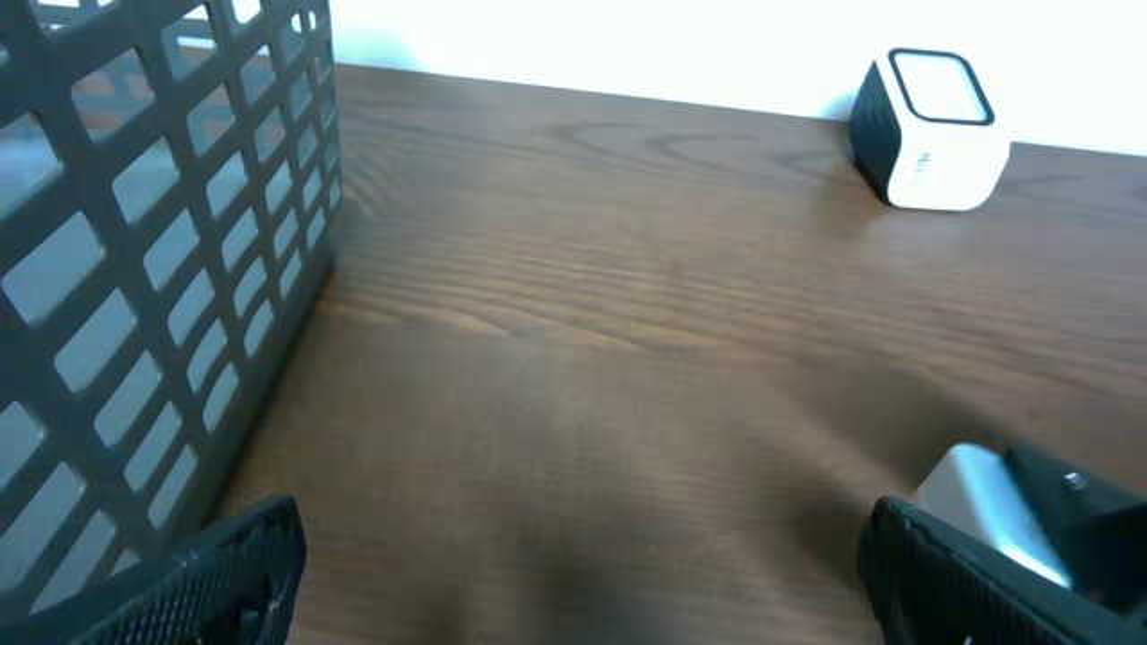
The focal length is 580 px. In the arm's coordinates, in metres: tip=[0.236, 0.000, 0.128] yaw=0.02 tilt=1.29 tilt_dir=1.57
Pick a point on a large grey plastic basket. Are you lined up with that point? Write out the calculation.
Large grey plastic basket: pixel (172, 190)
Going straight down, the gripper lands: below the picture
Error right in the picture ≈ -0.119 m
Error up in the picture ≈ 0.102 m
Picture right, in the arm's axes = (cos(yaw), sin(yaw)) = (cos(0.02), sin(0.02)) = (1.000, 0.020)
Picture up, in the arm's axes = (-sin(yaw), cos(yaw)) = (-0.020, 1.000)
Move = error right · picture right + error up · picture up = -0.119 · (1.000, 0.020) + 0.102 · (-0.020, 1.000) = (-0.121, 0.100) m
New position = tip + move = (0.236, 0.000) + (-0.121, 0.100) = (0.115, 0.100) m
Length of the move = √((-0.121)² + 0.100²) = 0.157 m
Lined up (within 0.02 m)? 0.157 ≥ 0.02, so no
